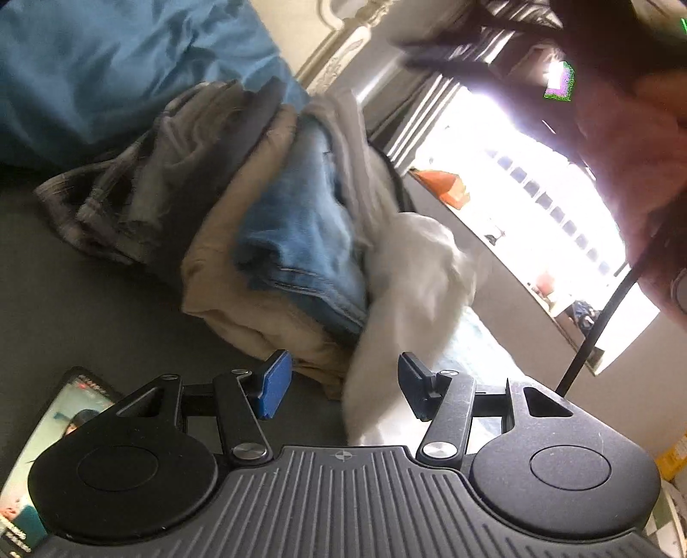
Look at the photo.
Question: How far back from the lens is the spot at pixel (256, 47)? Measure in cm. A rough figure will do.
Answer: 42 cm

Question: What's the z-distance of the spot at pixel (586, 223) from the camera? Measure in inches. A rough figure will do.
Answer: 64 in

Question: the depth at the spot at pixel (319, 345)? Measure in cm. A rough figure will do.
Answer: 23 cm

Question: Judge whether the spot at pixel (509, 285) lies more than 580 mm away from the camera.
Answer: yes

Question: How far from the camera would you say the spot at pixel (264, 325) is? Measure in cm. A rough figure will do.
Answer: 18 cm

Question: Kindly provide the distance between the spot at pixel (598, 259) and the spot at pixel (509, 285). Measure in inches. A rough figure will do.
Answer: 38 in

